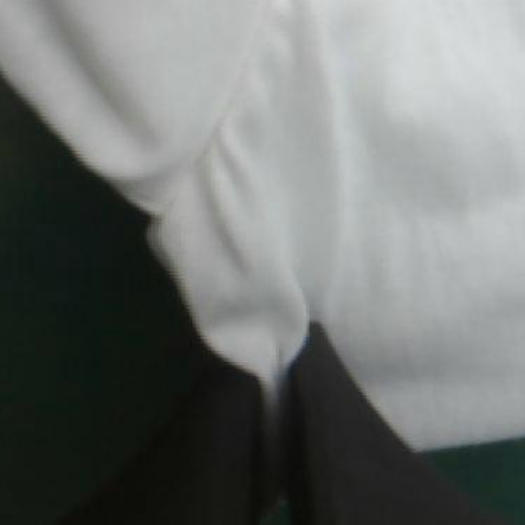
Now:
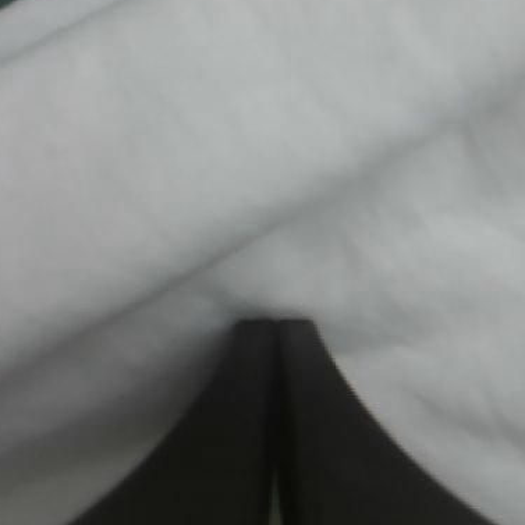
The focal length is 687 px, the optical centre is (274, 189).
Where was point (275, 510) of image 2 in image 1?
on the gripper
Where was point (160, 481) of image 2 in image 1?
on the gripper
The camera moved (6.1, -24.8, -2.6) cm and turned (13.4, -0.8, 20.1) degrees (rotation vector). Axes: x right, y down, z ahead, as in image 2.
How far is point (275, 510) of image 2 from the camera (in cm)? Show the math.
Same point in image 1: it moves with the camera, so can't triangulate
Estimated depth ≈ 11.1 cm
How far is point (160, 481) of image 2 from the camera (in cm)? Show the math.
Same point in image 1: it moves with the camera, so can't triangulate
Estimated depth ≈ 7.1 cm
